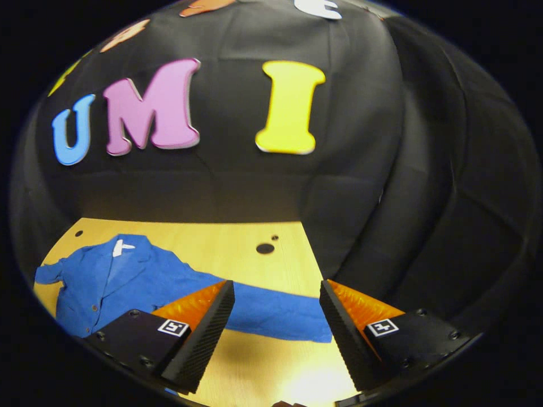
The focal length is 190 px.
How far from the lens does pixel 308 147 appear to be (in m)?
0.483

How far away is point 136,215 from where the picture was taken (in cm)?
58.8

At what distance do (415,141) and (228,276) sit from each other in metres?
0.763

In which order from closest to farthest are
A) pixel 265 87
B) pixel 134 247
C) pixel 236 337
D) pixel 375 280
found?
pixel 236 337, pixel 265 87, pixel 134 247, pixel 375 280

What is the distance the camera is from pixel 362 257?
66.4 cm

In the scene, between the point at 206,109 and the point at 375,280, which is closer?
the point at 206,109

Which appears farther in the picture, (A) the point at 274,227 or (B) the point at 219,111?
(A) the point at 274,227

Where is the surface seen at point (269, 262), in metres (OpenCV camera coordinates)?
(-0.006, 0.184, 0.477)

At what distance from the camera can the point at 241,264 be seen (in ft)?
1.519

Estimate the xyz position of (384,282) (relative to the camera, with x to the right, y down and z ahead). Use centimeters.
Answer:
(45.6, 35.8, 55.9)

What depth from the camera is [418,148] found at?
442mm

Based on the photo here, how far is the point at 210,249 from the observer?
1.687 feet

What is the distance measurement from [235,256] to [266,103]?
0.482 meters

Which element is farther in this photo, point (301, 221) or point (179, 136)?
point (301, 221)

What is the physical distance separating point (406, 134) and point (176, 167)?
0.778 meters

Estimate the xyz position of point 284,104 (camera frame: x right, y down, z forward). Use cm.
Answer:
(3.2, -29.0, 40.4)

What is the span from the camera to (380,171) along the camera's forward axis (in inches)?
21.71

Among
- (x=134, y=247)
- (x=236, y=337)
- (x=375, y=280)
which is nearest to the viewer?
(x=236, y=337)

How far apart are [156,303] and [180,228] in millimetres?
357

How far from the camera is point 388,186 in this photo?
1.865 ft

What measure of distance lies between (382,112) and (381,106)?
2.2cm

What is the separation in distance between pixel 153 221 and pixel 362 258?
34.94 inches

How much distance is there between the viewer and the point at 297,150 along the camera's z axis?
48.5 cm
